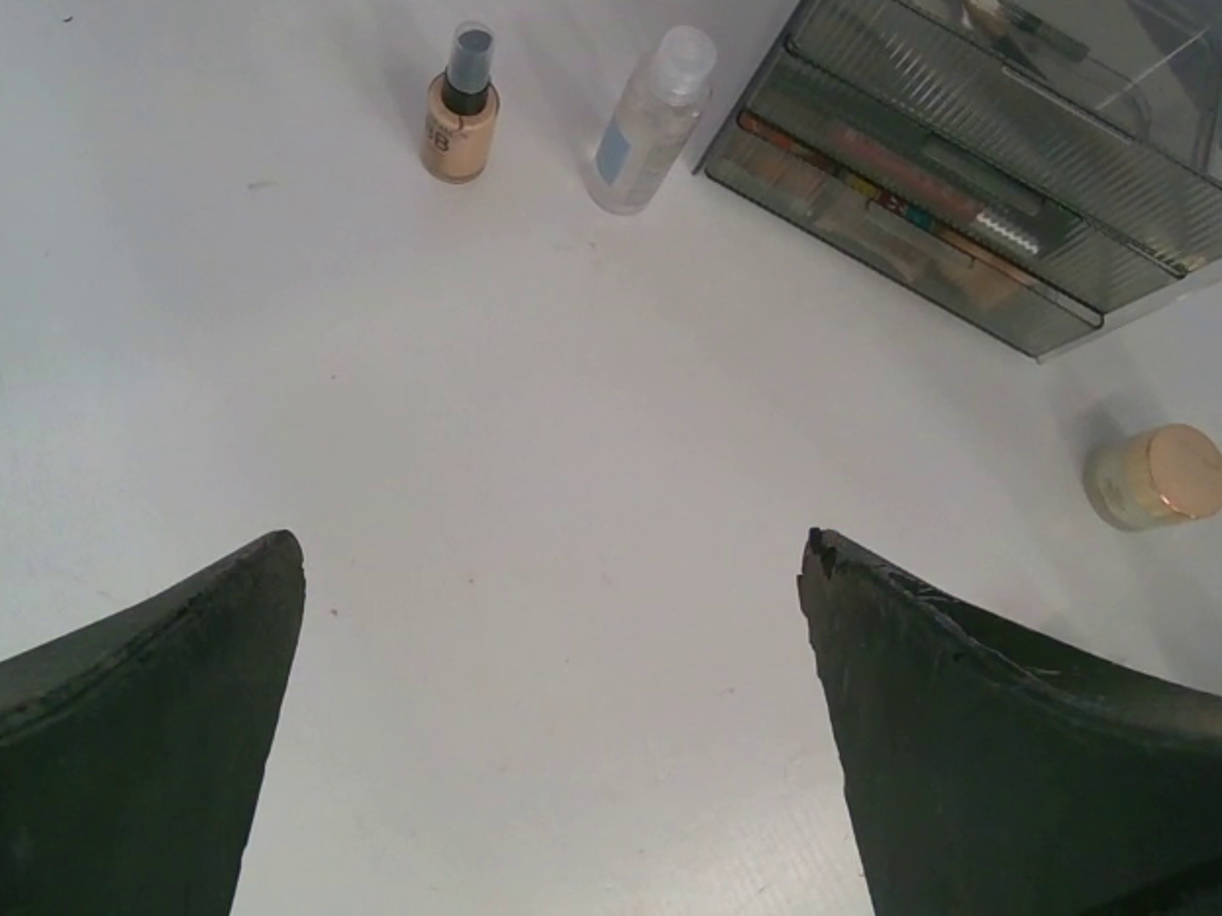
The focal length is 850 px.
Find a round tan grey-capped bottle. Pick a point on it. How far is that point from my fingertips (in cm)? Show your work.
Where the fingertips would meet: at (550, 549), depth ~ 14.9 cm
Round tan grey-capped bottle: at (1158, 475), depth ~ 47.1 cm
Forward = object depth - fingertip depth = 47.1 - 14.9 = 32.2 cm
Right of the fingertips ~ 33.9 cm
Down from the fingertips ~ -0.2 cm
Straight-line distance = sqrt(forward**2 + right**2 + down**2) = sqrt(32.2**2 + 33.9**2 + (-0.2)**2) = 46.8 cm
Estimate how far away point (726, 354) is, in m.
0.48
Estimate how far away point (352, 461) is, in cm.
41.9
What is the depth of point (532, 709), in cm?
40.7
